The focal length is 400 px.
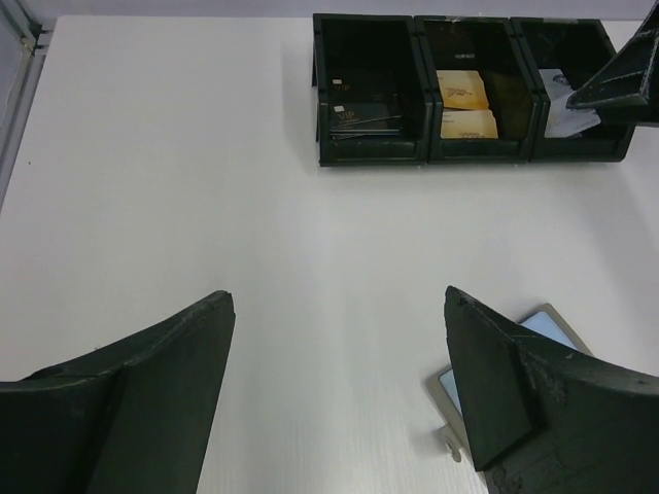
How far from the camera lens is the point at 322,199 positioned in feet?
1.483

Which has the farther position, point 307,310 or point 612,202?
point 612,202

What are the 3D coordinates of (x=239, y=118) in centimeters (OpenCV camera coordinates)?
(-11.7, -15.8, 49.1)

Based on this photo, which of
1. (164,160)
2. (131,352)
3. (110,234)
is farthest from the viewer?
(164,160)

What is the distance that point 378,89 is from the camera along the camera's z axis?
1.685ft

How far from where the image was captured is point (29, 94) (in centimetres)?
50.2

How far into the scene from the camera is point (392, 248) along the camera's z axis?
1.416 ft

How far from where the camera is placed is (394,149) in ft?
1.450

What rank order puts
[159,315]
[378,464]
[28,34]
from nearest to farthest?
1. [378,464]
2. [159,315]
3. [28,34]

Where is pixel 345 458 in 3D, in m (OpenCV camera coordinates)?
(0.009, 0.182, 0.344)

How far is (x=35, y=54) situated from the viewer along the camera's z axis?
538 millimetres

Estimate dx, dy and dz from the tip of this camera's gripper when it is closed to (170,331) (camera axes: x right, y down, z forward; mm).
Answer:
(-42, 2, -49)

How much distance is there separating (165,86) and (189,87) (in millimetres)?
31

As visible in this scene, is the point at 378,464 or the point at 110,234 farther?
the point at 110,234

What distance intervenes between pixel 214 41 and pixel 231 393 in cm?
45.9

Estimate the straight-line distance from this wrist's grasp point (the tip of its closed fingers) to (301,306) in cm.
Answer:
25.4

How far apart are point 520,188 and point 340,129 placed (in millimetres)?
226

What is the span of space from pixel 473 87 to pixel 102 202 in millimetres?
469

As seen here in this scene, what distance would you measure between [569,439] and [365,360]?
1.057 feet

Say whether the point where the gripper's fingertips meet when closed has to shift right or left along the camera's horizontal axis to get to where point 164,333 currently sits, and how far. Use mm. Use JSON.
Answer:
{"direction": "left", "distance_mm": 43}

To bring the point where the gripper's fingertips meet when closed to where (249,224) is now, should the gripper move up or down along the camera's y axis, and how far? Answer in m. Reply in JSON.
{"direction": "up", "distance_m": 0.044}

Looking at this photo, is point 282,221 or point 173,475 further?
point 282,221

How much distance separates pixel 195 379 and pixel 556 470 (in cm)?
8.7

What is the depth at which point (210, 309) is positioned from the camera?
12.3 cm

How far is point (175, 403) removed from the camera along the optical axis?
9.7 cm

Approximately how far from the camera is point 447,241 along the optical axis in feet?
1.442

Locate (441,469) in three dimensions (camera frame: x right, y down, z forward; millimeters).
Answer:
(92, 192, 345)
